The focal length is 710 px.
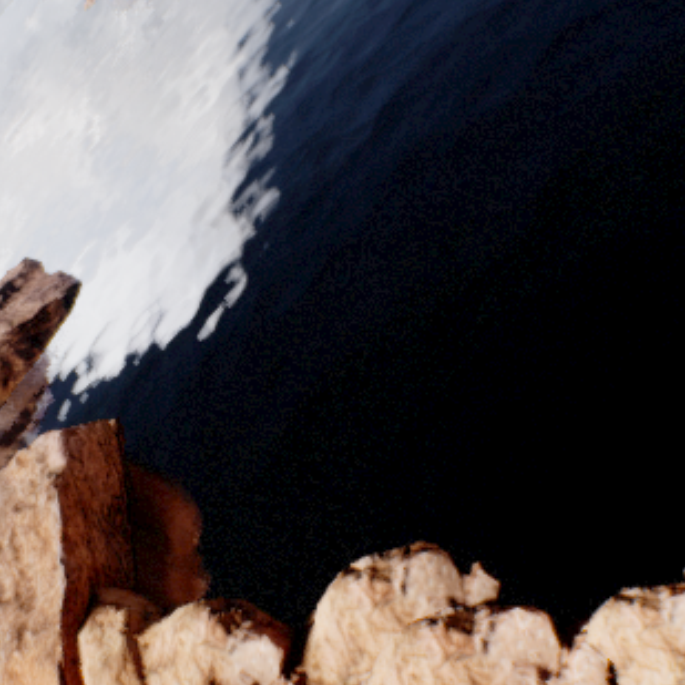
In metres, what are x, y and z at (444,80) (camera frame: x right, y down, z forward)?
(6.78, -19.27, 54.92)

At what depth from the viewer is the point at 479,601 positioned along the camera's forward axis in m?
31.0

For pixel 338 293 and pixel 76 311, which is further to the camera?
pixel 76 311

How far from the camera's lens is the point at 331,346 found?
4553 cm

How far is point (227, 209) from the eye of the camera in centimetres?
6496

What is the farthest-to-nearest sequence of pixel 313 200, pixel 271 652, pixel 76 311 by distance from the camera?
pixel 76 311, pixel 313 200, pixel 271 652

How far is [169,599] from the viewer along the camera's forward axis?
4115 centimetres

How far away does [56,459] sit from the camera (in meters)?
43.5

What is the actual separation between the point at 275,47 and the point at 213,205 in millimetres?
23944

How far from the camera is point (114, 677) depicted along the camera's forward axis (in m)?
33.4

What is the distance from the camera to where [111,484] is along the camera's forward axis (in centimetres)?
4562

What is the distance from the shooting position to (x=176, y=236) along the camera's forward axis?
68518 millimetres

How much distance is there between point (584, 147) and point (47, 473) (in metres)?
37.2

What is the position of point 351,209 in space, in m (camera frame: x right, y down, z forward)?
(0.07, -9.66, 52.78)

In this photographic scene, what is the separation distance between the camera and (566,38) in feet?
161

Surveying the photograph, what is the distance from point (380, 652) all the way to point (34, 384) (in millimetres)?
52260

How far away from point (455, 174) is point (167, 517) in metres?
29.1

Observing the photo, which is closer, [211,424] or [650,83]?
[650,83]

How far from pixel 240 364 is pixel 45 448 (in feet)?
48.2

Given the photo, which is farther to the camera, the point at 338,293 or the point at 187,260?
the point at 187,260

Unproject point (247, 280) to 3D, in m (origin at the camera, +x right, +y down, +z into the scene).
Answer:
(-8.02, -4.92, 55.97)

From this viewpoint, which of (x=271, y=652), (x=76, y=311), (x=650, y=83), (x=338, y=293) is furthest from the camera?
(x=76, y=311)

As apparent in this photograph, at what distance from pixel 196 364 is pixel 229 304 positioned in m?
5.58
